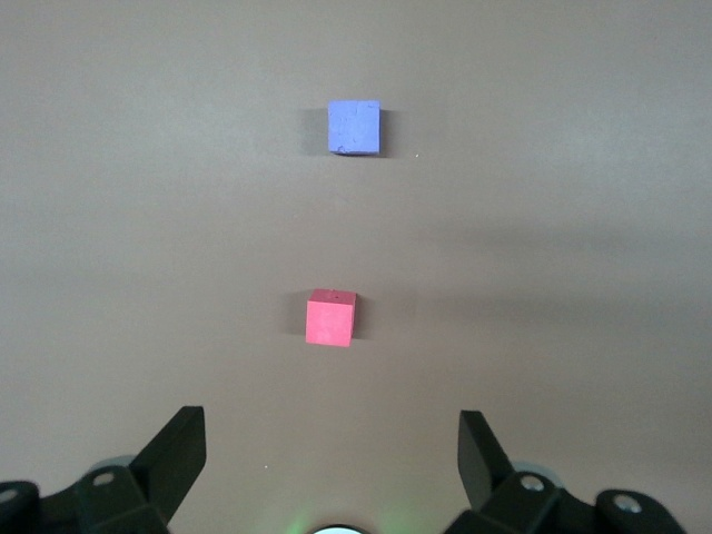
<question>how far up or down should you move the gripper, in its own frame, to line up on the purple-blue cube located at (354, 119)?</question>
<answer>21.2 cm up.</answer>
<question>Need the left-right offset of the red-pink cube located at (329, 306) wrt the fingertips.</question>
<answer>2.9 cm left.</answer>
<question>Please estimate how far the purple-blue cube located at (354, 119) lies ahead of the gripper tips along its pointing axis.</question>
<answer>36.7 cm.</answer>
<question>What forward distance along the tool axis separates the fingertips from the red-pink cube located at (329, 306)?</question>
<answer>40.1 cm.</answer>
<question>To get my fingers lined up with the purple-blue cube located at (354, 119), which way and how far do I move sideways?</question>
<answer>0.3 cm right.</answer>
